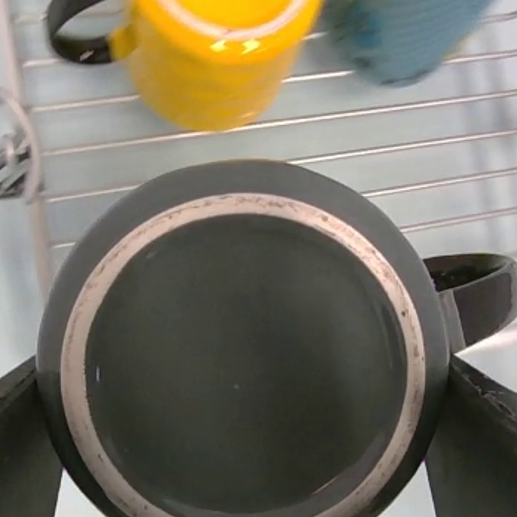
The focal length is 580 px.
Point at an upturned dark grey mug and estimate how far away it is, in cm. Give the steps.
Pixel: (251, 375)
Edge pixels: (56, 280), (428, 446)
Apparent span = √((428 − 56)² + (446 − 280)²) = 407 px
Physical span ≈ 8.2 cm
Distance from the camera = focal length × physical span / apparent span = 580 × 8.2 / 407 = 11.7 cm
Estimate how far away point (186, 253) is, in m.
0.11
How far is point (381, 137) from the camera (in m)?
0.38
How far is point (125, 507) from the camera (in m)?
0.12
